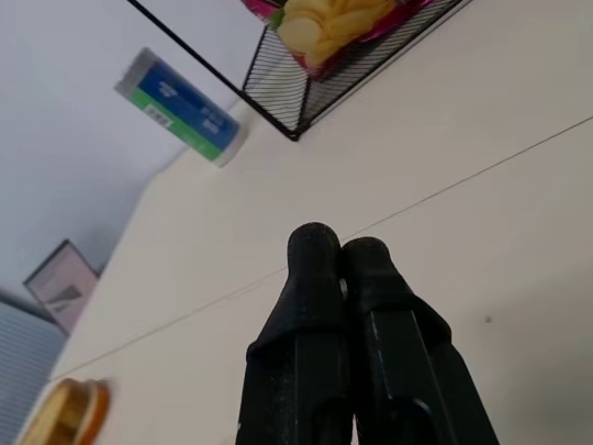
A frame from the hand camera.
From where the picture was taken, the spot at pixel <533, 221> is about 163 mm away.
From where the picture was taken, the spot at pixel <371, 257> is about 87 mm away.
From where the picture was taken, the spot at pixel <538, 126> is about 187 mm away.
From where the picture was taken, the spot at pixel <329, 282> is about 77 mm away.
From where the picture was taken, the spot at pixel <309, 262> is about 84 mm away.
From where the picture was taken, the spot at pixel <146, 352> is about 380 mm away.
